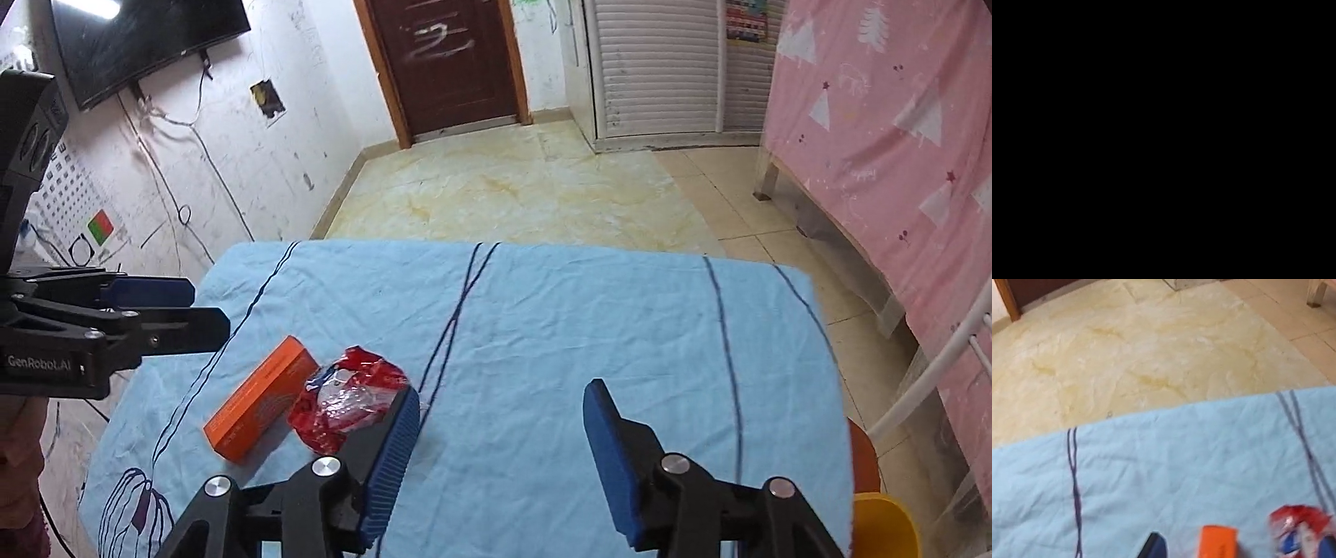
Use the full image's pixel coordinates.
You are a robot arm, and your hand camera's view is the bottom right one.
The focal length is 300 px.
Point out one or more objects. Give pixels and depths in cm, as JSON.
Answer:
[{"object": "blue cloth", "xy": [1189, 465], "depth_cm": 24.0}, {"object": "red wrapper", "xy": [1298, 552], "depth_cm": 15.5}]

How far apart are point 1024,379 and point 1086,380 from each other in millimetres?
446

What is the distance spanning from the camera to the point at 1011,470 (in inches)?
10.59

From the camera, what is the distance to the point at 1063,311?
6.622ft

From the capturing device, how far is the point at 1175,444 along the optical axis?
0.253 meters

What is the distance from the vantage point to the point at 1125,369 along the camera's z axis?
1.484 m

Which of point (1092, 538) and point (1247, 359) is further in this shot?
point (1247, 359)

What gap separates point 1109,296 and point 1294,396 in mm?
2024

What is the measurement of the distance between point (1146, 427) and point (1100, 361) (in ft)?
4.488

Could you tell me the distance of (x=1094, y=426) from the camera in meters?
0.281

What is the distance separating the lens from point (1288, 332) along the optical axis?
59.24 inches

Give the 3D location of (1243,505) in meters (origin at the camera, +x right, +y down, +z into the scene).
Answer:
(0.059, 0.065, 0.212)

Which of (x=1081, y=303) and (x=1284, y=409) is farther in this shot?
(x=1081, y=303)

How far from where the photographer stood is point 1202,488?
0.741 ft

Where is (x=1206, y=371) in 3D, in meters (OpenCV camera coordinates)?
(0.190, -0.220, 1.382)

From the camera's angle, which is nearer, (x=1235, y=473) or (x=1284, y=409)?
(x=1235, y=473)

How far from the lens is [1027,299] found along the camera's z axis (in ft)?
6.942

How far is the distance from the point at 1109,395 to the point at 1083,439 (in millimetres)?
1143
